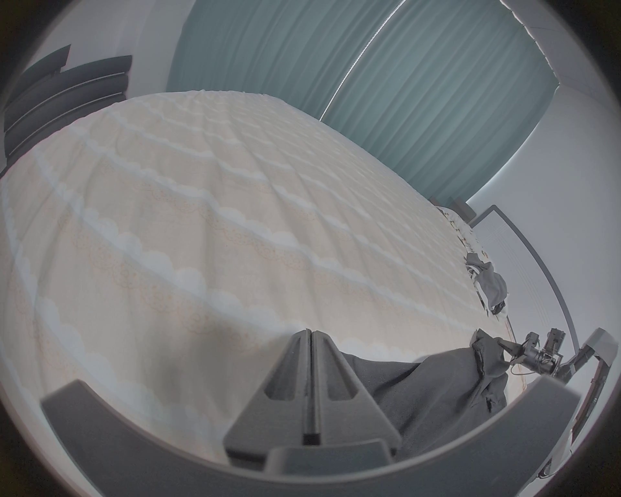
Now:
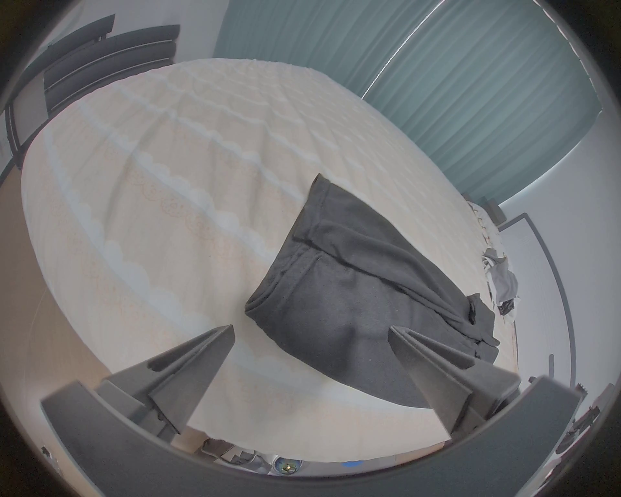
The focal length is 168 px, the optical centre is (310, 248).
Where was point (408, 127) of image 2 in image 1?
[369, 143]
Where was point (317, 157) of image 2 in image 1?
[290, 233]
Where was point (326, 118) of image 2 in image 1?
[291, 158]
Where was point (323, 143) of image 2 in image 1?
[294, 202]
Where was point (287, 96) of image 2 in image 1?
[239, 134]
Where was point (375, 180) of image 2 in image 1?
[363, 237]
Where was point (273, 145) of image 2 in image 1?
[224, 234]
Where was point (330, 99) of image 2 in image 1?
[290, 129]
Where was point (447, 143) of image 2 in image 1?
[409, 152]
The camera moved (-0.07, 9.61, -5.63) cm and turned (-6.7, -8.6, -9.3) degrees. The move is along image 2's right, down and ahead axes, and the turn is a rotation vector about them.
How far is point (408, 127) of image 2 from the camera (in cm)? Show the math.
In image 1: (369, 143)
Lens distortion: too large to triangulate
Depth ≈ 110.4 cm
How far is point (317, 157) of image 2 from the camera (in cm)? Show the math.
In image 1: (290, 233)
Lens distortion: too large to triangulate
Depth ≈ 22.4 cm
